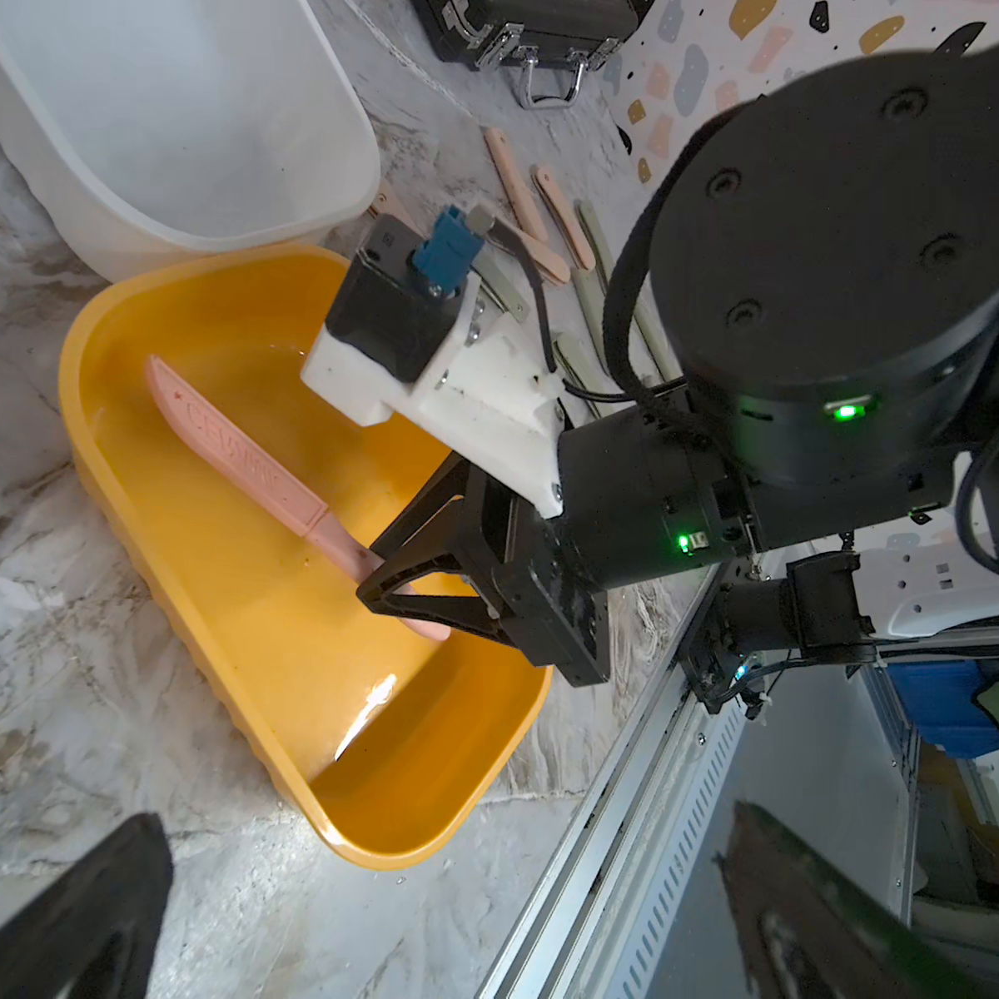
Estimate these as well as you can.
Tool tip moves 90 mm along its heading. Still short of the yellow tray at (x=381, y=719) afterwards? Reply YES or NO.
YES
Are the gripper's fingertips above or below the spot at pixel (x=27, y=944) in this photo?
above
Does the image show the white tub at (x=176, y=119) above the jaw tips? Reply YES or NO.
YES
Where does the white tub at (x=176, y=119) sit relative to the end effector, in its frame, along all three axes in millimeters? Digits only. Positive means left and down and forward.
[+142, -131, +289]
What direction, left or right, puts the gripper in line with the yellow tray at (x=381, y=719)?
left
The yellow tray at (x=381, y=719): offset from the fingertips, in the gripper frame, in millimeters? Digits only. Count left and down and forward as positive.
[+34, +132, +156]
